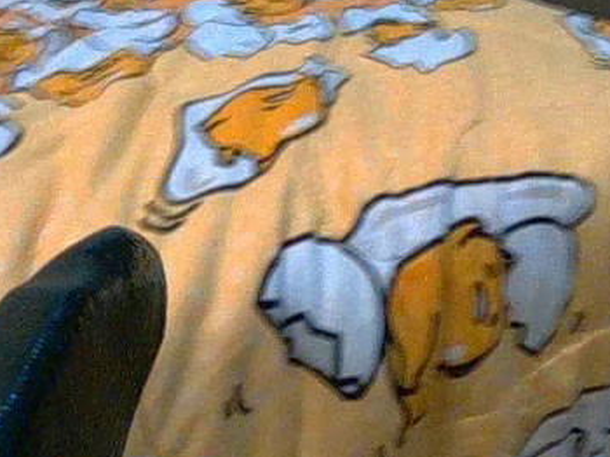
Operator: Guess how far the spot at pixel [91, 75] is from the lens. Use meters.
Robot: 0.700
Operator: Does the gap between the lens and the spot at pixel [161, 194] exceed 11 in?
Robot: Yes.
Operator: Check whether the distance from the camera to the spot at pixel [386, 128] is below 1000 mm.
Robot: Yes.
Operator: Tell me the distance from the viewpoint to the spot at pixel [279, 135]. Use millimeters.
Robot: 572
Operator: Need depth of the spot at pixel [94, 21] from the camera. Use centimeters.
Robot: 88.7
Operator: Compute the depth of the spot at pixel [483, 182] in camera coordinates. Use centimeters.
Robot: 55.5
